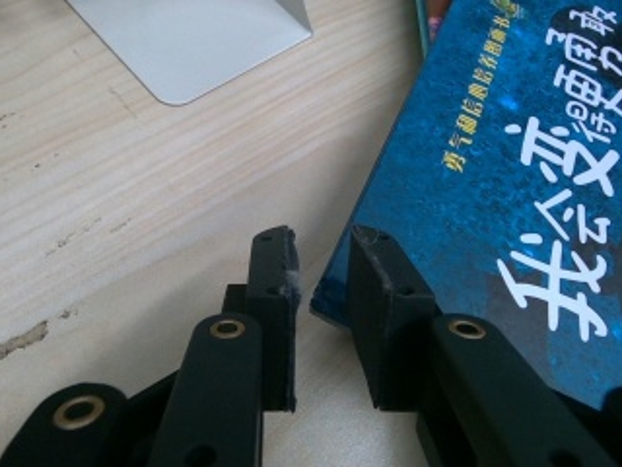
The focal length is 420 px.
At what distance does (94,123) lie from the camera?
0.529ft

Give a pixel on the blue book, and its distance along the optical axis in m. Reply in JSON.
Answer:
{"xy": [535, 164], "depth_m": 0.171}

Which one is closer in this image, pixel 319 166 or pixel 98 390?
pixel 98 390

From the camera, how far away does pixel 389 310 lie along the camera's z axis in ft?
0.251

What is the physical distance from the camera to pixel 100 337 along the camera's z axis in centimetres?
13.0

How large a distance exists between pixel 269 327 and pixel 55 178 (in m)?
0.117

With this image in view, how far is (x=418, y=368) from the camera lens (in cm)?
7.9

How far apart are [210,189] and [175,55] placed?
2.75 inches

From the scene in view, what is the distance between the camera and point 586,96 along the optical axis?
0.192 metres

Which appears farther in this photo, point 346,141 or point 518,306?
point 346,141

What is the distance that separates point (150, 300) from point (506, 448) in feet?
0.384

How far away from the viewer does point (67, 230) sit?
14.1 cm

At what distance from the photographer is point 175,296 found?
0.462 ft

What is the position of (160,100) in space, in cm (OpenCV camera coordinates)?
(-6.3, -5.6, 17.2)

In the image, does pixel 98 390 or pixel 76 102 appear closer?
pixel 98 390

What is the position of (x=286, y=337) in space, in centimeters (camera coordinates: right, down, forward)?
(-0.5, 1.9, 7.8)

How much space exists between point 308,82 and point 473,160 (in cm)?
8.2

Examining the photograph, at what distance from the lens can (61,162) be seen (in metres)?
0.151
